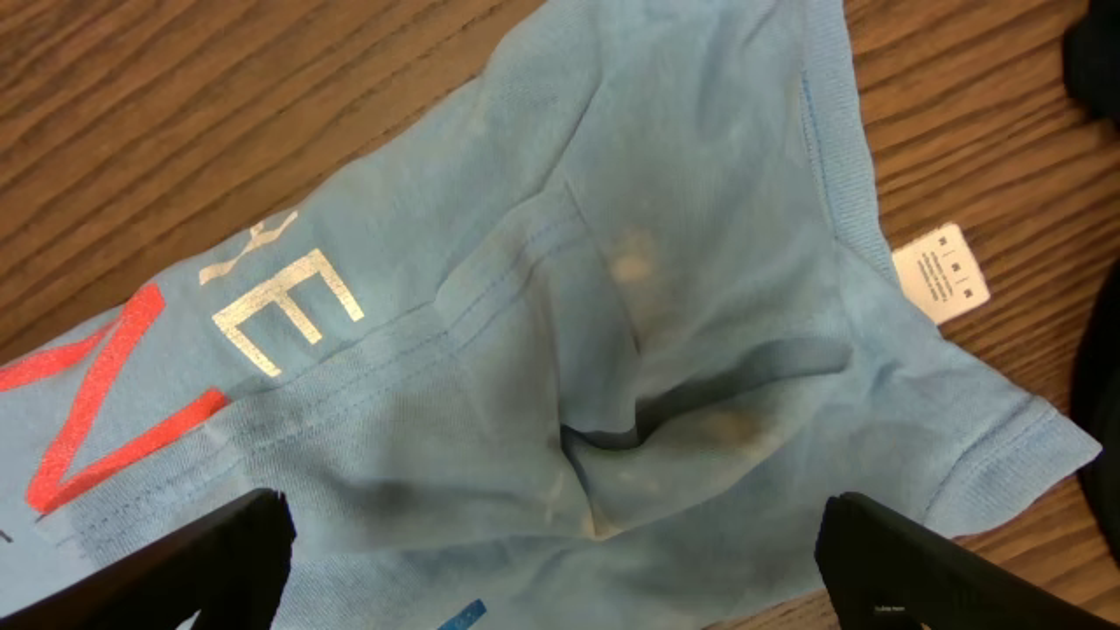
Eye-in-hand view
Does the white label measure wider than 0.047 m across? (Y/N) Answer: N
